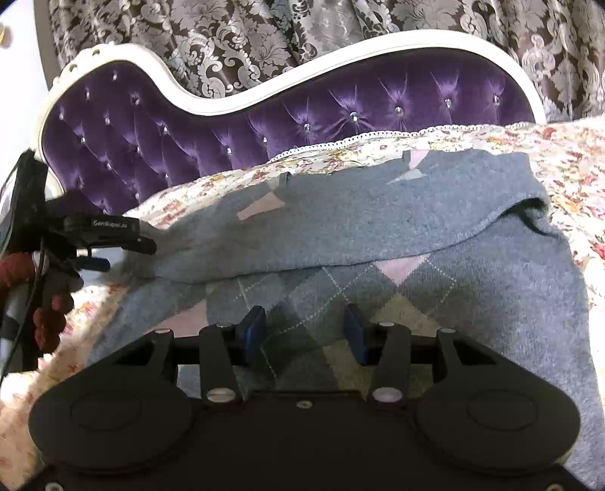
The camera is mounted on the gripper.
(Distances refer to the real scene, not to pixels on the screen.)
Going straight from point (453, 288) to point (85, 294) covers 40.1 cm.
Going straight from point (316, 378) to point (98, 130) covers 76.4 cm.
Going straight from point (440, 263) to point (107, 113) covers 77.3 cm.
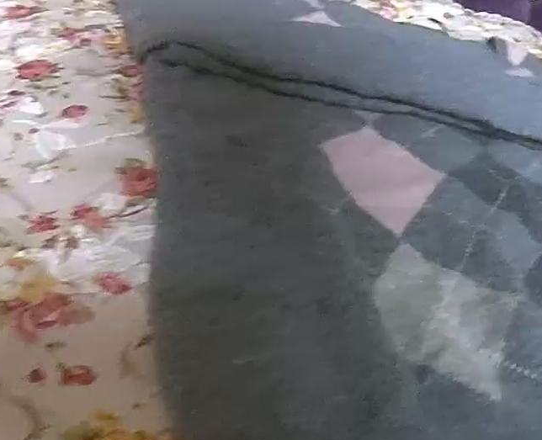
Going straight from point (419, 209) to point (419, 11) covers 35.8 cm.
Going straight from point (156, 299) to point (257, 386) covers 4.5 cm.
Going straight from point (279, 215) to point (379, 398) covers 8.7 cm.
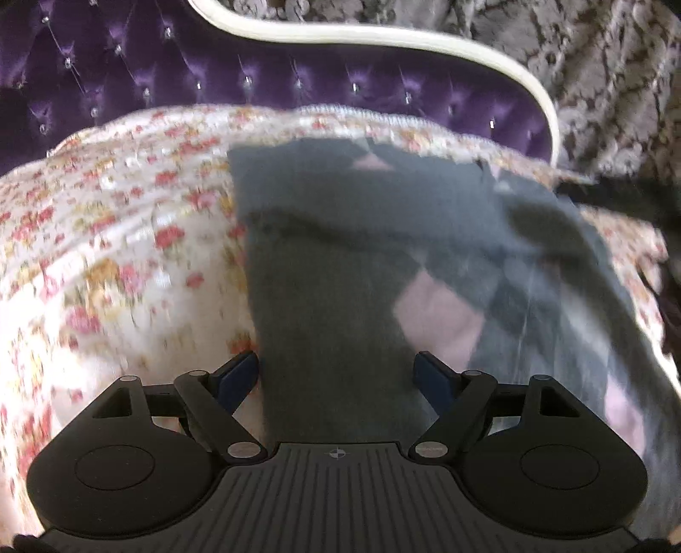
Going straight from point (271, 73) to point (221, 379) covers 51.2 cm.
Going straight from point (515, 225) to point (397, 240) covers 14.1 cm.
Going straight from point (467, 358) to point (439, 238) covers 10.4 cm.
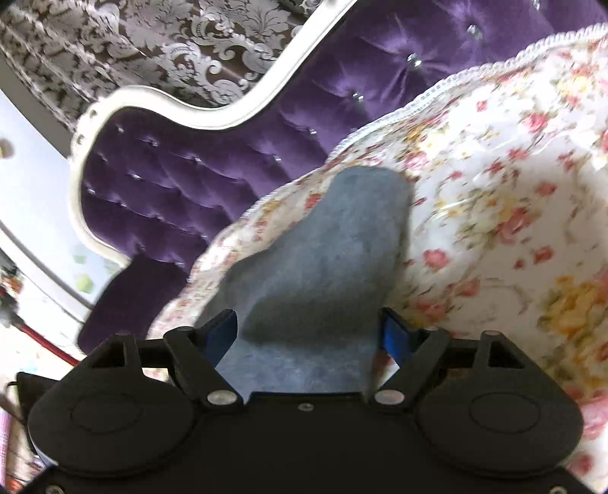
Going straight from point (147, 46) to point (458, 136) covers 53.9 cm.
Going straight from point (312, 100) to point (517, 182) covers 30.4 cm.
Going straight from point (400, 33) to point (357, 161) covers 15.9 cm.
